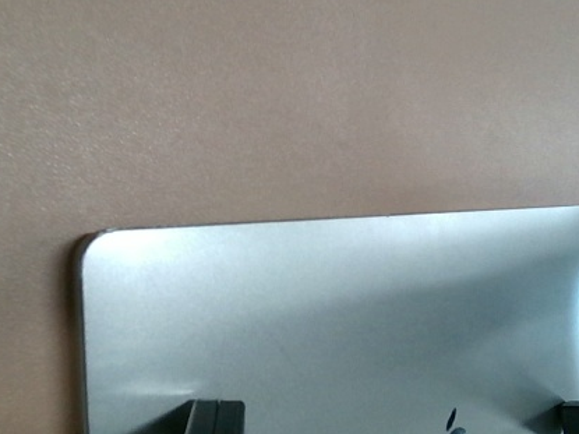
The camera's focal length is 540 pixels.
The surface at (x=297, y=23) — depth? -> 194 millimetres
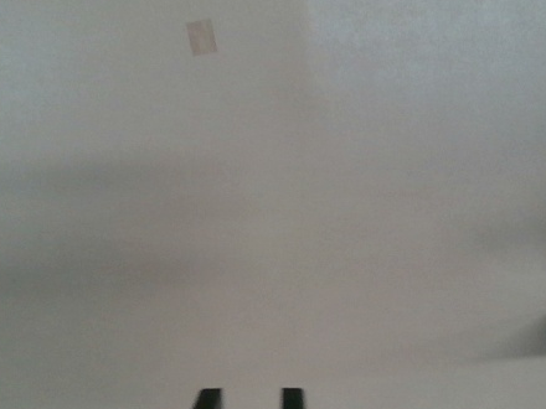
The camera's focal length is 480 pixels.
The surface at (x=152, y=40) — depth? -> 456 millimetres
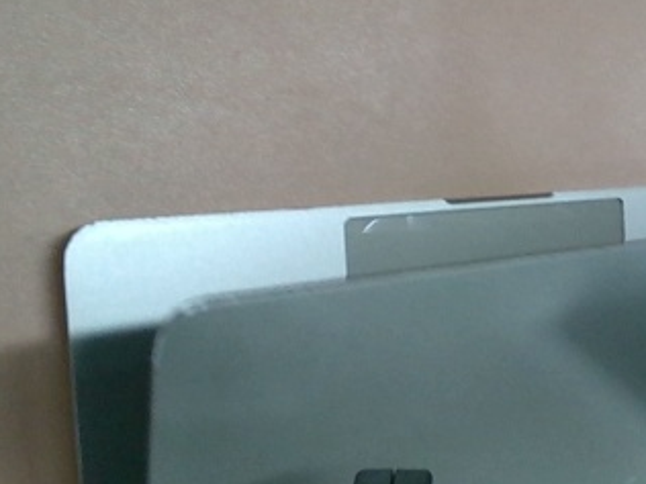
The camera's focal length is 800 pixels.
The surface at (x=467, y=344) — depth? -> 269 millimetres
